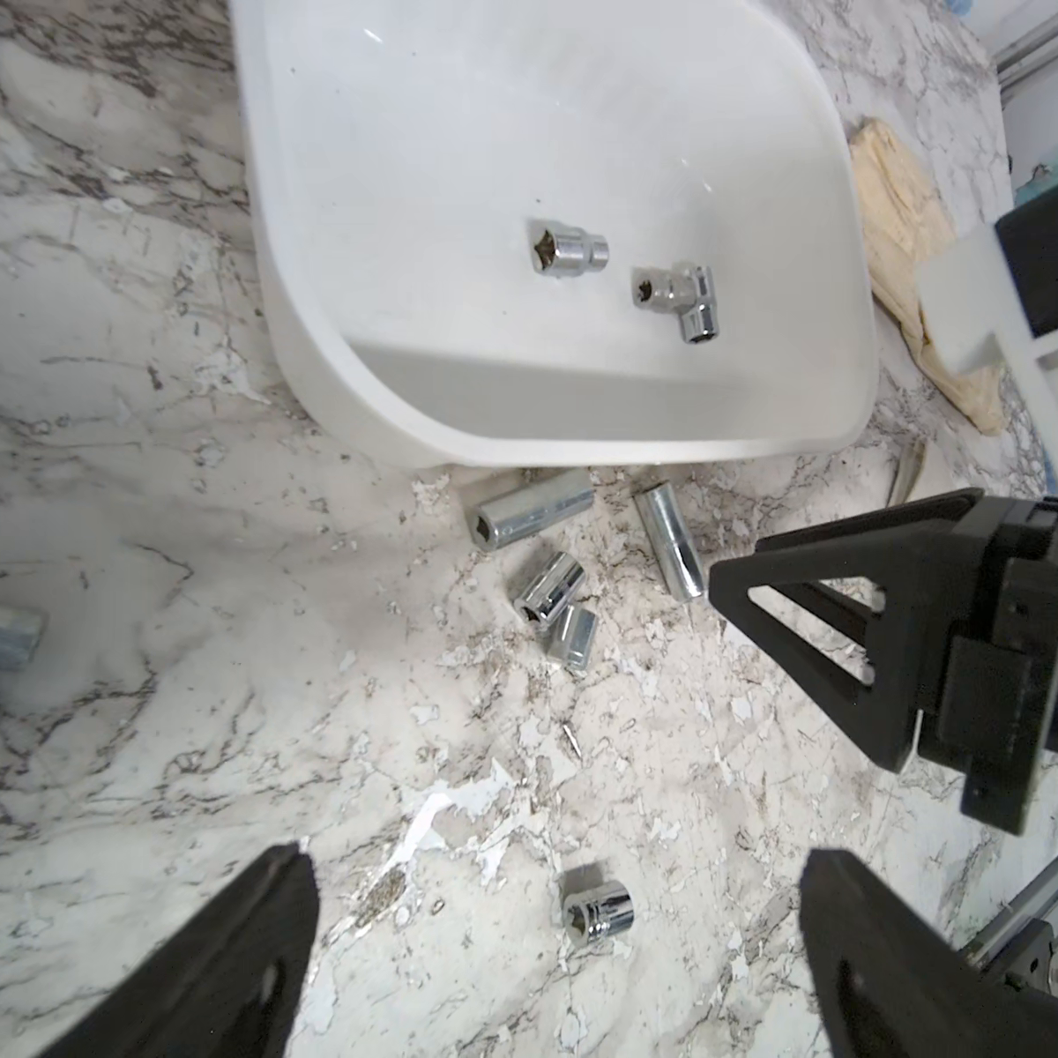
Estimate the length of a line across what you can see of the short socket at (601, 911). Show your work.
Actual span ≈ 2.5 cm
Endpoints: (566, 923), (632, 901)
Span in pixels = √((632 - 566)² + (923 - 901)²) = 70 px
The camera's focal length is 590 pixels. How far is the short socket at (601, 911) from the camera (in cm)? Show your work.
Distance = focal length × actual span / span in pixels = 590 × 2.5 / 70 = 21.1 cm
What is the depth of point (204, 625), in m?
0.162
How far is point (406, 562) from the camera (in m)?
0.198
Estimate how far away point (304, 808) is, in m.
0.173
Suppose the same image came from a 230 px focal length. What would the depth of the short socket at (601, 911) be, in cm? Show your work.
Distance = focal length × actual span / span in pixels = 230 × 2.5 / 70 = 8.2 cm
